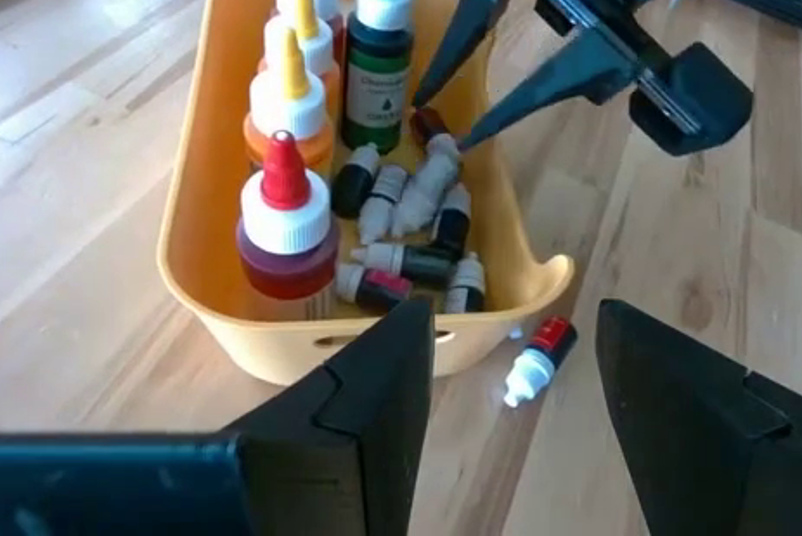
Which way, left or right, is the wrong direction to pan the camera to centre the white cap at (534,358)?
left
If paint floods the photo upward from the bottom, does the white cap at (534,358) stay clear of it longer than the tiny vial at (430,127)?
no
